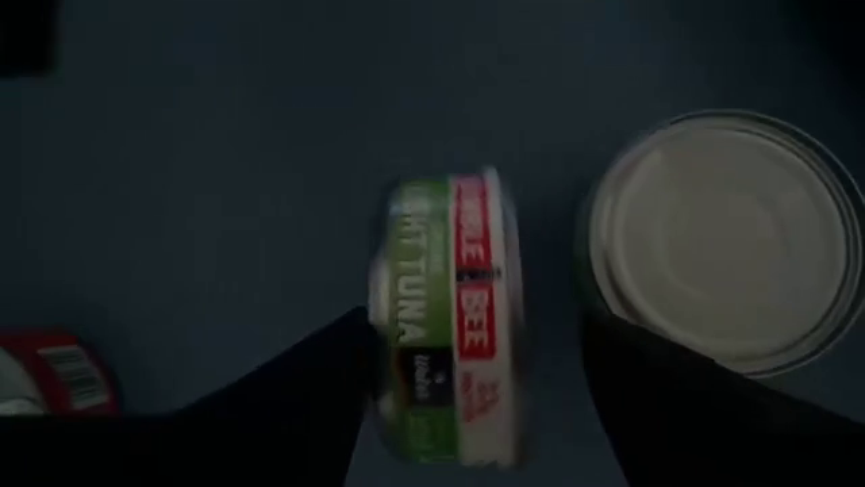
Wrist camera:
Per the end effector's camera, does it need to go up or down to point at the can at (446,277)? Up
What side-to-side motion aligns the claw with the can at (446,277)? Left by 0.8 cm
